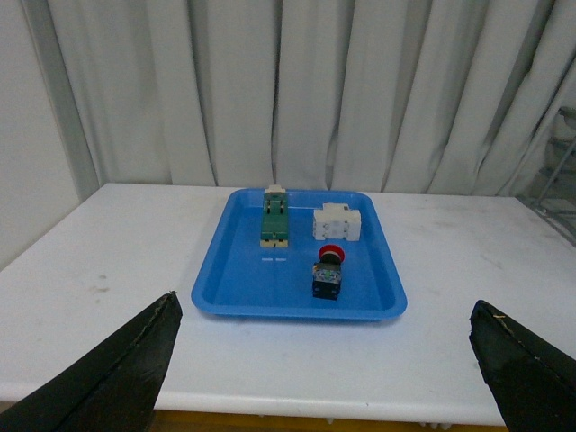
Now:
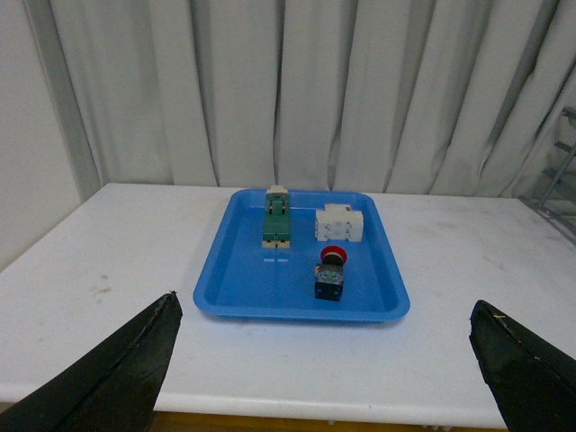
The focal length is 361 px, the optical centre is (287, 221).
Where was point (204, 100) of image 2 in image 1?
[202, 100]
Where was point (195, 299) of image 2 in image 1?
[194, 298]
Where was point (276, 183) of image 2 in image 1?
[274, 182]
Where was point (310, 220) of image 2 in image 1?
[309, 219]
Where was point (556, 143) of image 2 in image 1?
[553, 142]
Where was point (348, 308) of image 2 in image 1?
[346, 306]
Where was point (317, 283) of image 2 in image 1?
[315, 282]
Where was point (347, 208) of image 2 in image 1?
[345, 207]
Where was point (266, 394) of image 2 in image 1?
[265, 392]
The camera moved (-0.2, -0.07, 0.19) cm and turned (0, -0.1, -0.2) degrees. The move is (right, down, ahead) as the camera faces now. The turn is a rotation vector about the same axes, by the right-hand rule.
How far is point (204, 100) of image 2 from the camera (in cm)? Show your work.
Match in image 1: (202, 100)
Lens distortion: small
With the camera's turn undone = (202, 100) rotated by (0, 0.1, 0.2) degrees = (203, 100)
Shift in x = 203 - 204 = -1 px, too small to triangulate
Depth by eye ~ 64.5 cm
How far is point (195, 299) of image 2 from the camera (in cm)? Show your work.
Match in image 1: (194, 298)
Lens distortion: small
With the camera's turn undone = (194, 298) rotated by (0, 0.1, 0.2) degrees = (194, 298)
Shift in x = 194 - 195 = -1 px, too small to triangulate
Depth by eye ~ 42.5 cm
